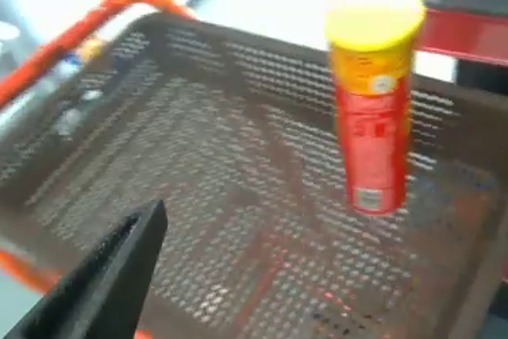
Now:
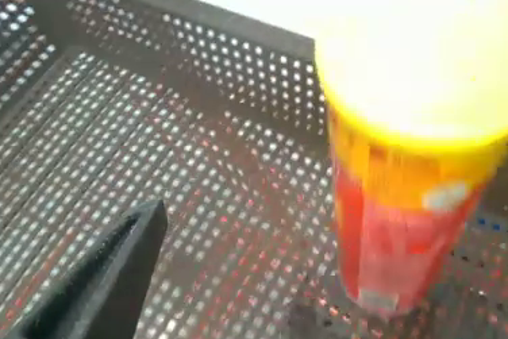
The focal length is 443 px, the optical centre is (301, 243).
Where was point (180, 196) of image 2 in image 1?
[239, 157]
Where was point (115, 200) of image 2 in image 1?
[196, 161]
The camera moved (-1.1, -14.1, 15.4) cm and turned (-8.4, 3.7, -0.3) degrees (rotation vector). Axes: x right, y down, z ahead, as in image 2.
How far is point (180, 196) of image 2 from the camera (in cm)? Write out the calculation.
Same point in image 1: (239, 157)
Lens distortion: small
Corrected for the turn = (239, 157) rotated by (8.4, -3.7, 0.3) degrees = (207, 85)
Shift in y = 85 - 196 = -111 px
Pixels from centre = 85 - 243 = -158 px
Depth = (focal length * move down - pixels from centre * move ahead) / shift = (443 * (-14.1) - (-158) * 15.4) / (-111) = (-6246.3 - (-2433.2)) / (-111) = -3813.1 / (-111) = 34.4 cm
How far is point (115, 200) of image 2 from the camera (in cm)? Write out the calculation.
Same point in image 1: (196, 161)
Lens distortion: small
Corrected for the turn = (196, 161) rotated by (8.4, -3.7, 0.3) degrees = (161, 89)
Shift in y = 89 - 200 = -111 px
Pixels from centre = 89 - 243 = -154 px
Depth = (focal length * move down - pixels from centre * move ahead) / shift = (443 * (-14.1) - (-154) * 15.4) / (-111) = (-6246.3 - (-2371.6)) / (-111) = -3874.7 / (-111) = 34.9 cm
